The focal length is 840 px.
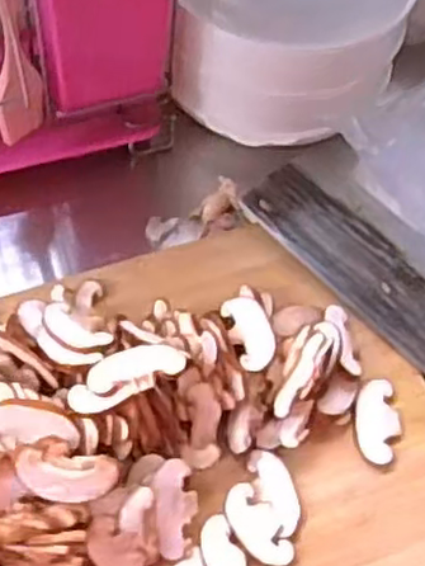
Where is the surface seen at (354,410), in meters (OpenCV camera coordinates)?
(0.090, 0.080, 0.546)

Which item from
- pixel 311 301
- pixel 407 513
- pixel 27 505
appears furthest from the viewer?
pixel 311 301

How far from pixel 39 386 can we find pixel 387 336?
9.14 inches

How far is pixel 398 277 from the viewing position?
0.61 meters

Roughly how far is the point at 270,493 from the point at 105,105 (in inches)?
12.30

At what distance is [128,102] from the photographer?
64.0 cm

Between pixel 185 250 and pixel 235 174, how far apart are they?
10.4cm

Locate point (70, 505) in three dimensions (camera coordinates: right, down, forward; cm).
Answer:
(-7.9, 12.3, 47.4)

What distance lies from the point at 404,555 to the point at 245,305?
6.87 inches

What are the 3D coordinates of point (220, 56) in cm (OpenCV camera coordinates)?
(0.6, -16.8, 61.6)

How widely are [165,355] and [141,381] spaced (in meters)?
0.02

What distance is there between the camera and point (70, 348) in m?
0.50

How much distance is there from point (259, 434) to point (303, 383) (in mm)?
42

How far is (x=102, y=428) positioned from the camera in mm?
481

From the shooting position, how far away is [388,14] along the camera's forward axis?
0.61 meters

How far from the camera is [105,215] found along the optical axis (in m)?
0.69

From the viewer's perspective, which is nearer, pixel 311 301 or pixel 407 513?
pixel 407 513

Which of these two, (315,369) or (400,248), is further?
(400,248)

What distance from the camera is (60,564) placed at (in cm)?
46.8

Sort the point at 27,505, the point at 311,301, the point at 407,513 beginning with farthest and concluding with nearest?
the point at 311,301 → the point at 407,513 → the point at 27,505

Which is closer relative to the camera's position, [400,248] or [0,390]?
[0,390]

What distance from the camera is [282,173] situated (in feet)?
2.12

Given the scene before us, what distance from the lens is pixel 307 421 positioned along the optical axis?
53.0cm
